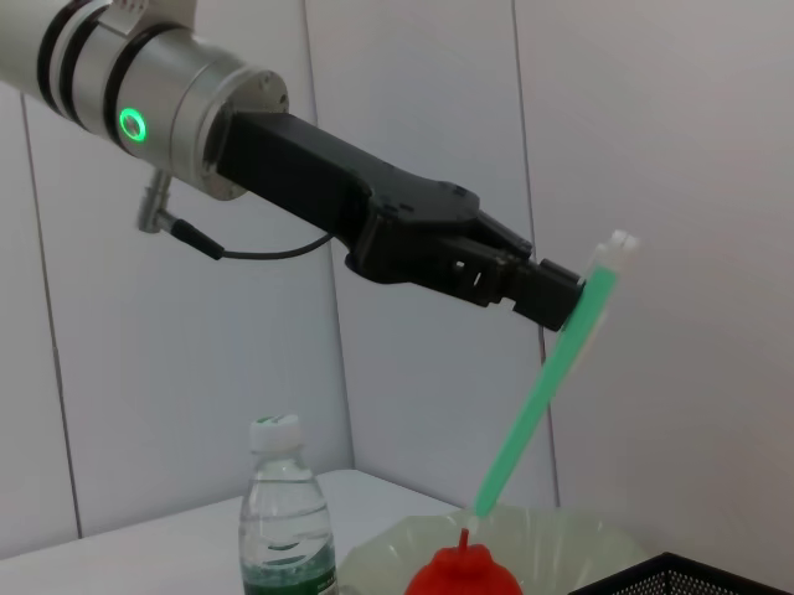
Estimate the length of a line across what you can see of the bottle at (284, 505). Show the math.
Real size ≈ 5.4 cm
Edge pixels: (241, 508), (327, 503)
Apparent size = √((327 - 241)² + (508 - 503)²) = 86 px
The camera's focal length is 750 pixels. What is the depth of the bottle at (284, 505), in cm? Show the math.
Depth = focal length × real size / apparent size = 750 × 5.4 / 86 = 47.1 cm
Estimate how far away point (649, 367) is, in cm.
58.6
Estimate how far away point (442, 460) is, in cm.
84.4
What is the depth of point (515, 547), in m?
0.614
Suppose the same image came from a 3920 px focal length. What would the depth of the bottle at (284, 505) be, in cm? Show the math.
Depth = focal length × real size / apparent size = 3920 × 5.4 / 86 = 246.1 cm
